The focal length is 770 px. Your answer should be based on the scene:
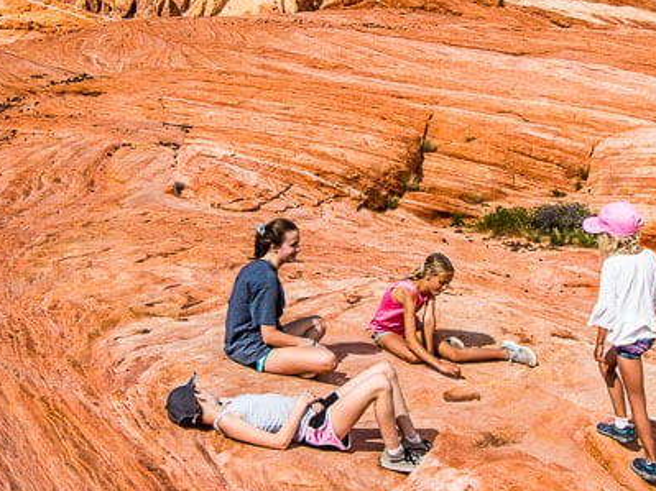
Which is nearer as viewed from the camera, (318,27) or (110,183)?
(110,183)

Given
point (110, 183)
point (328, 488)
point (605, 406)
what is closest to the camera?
point (328, 488)

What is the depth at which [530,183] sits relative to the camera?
50.3ft

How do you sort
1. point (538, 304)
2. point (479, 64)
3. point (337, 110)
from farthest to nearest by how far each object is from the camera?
1. point (479, 64)
2. point (337, 110)
3. point (538, 304)

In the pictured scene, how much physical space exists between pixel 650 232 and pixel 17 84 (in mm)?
15179

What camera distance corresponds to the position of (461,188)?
15.1 metres

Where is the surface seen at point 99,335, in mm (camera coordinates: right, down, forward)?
(-2161, 852, 7238)

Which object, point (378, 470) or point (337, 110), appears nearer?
point (378, 470)

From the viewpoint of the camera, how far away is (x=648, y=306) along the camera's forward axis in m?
5.12

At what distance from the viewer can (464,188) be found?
15152 millimetres

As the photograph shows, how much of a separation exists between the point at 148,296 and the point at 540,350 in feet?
13.3

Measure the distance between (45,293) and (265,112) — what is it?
8311 millimetres

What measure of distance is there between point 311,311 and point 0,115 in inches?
457

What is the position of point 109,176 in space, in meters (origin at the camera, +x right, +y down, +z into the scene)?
(-3.79, -1.20, 13.20)

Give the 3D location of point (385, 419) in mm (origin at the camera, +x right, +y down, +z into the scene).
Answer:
(375, 1137, 5044)

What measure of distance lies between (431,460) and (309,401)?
1.00 meters

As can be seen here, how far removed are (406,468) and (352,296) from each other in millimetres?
3617

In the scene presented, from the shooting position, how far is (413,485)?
4544 millimetres

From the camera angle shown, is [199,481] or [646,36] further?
[646,36]

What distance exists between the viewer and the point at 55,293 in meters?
8.24

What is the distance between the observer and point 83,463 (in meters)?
5.19

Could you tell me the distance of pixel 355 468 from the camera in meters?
5.17

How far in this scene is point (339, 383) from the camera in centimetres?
639
